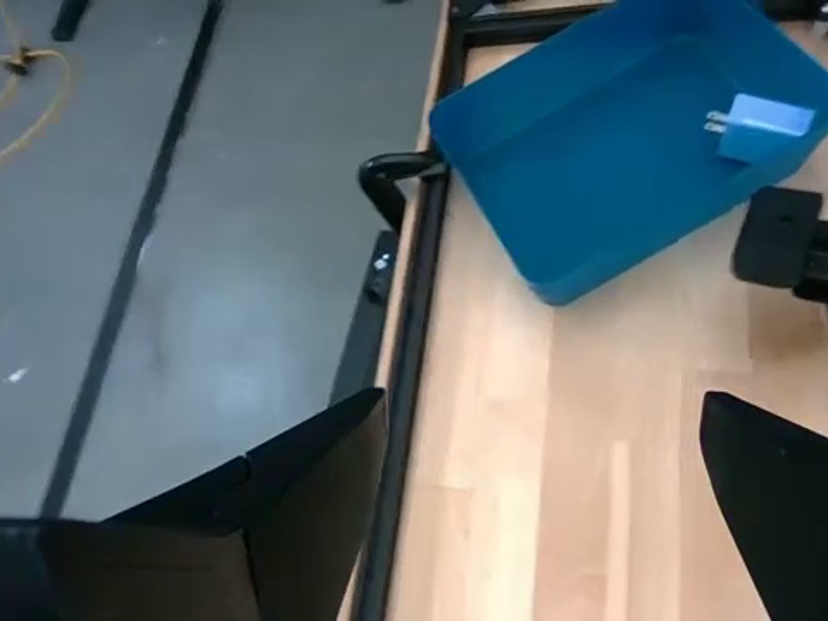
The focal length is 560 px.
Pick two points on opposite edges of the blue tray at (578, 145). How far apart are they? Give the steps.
True size ≈ 25.7 cm
Edges: (485, 213), (786, 38)
Size in pixels = √((786 - 485)² + (213 - 38)²) = 348 px
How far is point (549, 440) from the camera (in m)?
0.40
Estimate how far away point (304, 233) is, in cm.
156.4
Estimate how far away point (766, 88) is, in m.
0.43
